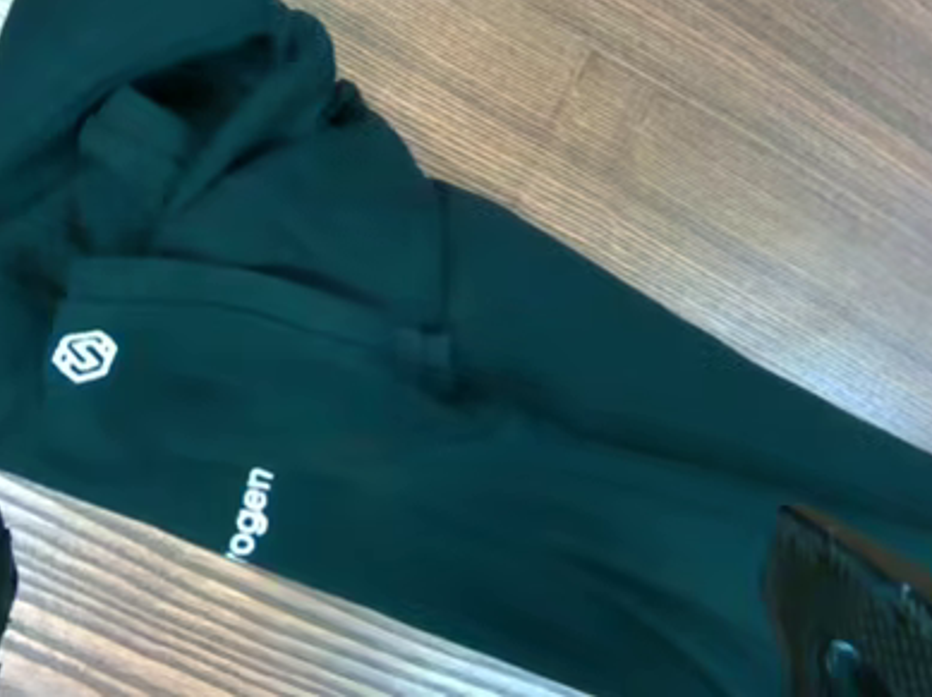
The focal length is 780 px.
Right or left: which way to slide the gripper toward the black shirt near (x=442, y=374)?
That's right.

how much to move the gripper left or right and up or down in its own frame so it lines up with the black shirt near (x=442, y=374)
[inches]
It's 0.8 in right and 4.3 in down.

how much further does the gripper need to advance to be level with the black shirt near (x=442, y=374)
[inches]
Roughly 7.9 in ahead of the tips.

